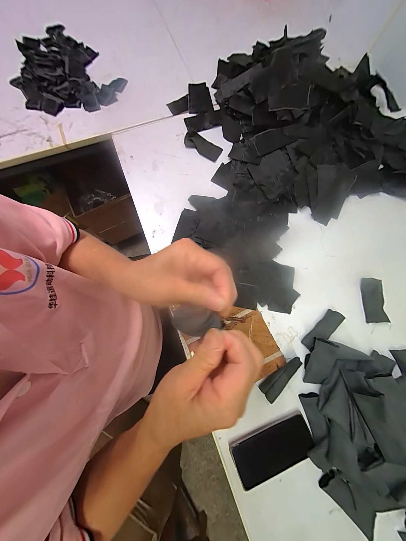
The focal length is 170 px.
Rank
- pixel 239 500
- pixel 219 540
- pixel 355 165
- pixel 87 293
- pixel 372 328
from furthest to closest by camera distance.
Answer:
pixel 219 540 > pixel 355 165 > pixel 372 328 > pixel 239 500 > pixel 87 293

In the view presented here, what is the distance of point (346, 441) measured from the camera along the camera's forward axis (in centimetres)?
30.7

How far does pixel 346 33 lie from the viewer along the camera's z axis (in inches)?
25.73

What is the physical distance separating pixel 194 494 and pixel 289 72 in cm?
178.8

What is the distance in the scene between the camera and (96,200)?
2.662 feet

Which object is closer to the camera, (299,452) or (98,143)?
(299,452)

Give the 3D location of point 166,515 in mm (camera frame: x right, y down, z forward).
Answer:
(-125, 829, 584)

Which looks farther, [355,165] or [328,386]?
[355,165]

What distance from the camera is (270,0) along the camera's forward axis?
2.188 ft

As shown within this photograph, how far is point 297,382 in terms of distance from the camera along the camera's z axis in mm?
380

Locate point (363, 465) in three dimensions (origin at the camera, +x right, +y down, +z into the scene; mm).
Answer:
(284, 344, 304)

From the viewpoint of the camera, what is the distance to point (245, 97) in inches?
19.20

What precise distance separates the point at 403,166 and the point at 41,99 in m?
1.081

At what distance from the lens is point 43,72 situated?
0.534 m

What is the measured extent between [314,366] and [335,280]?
0.685 ft

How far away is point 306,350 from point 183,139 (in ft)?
2.144

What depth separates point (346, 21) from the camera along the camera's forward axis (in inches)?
24.94

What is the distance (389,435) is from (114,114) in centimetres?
99.0

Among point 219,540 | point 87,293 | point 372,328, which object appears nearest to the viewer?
point 87,293

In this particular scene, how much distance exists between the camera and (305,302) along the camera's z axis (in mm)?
410

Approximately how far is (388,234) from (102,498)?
764 millimetres

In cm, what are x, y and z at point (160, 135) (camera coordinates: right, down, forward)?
(-12.8, -40.8, 52.1)
